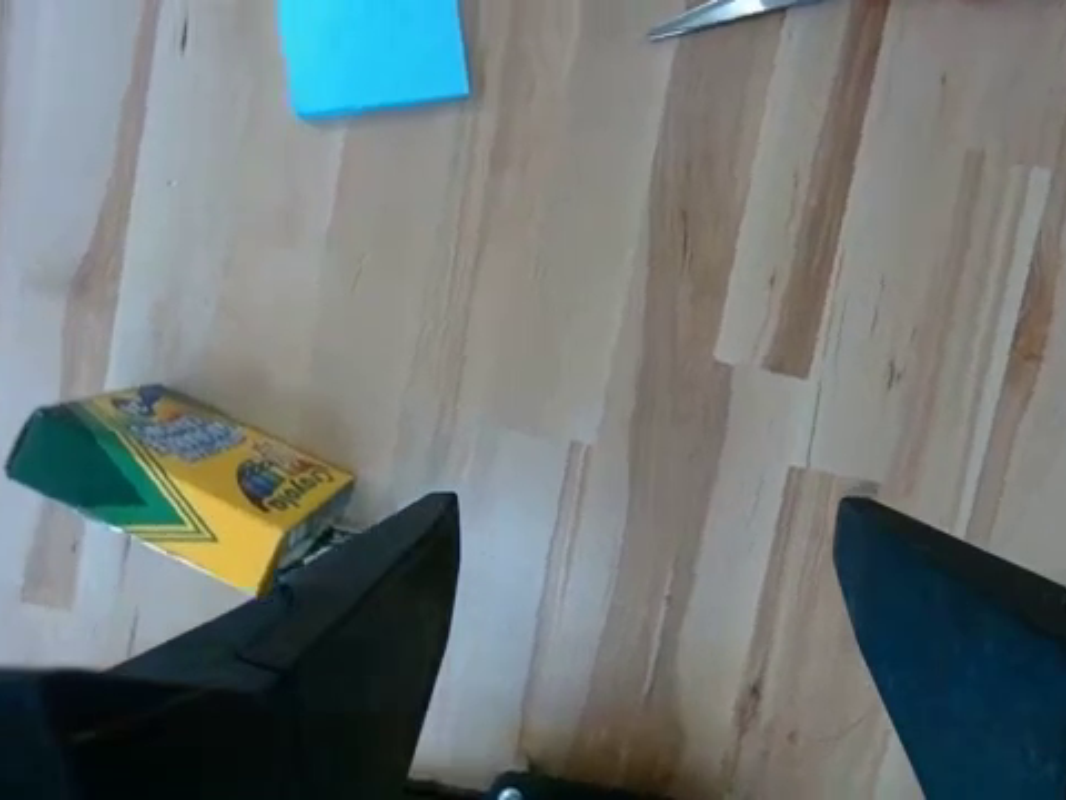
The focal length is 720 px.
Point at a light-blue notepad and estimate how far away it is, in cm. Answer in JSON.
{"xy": [374, 52], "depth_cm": 31.1}
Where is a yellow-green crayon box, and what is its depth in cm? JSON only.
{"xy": [136, 454], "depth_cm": 25.7}
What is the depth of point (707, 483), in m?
0.33
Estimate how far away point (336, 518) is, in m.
0.32
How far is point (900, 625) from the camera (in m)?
0.09
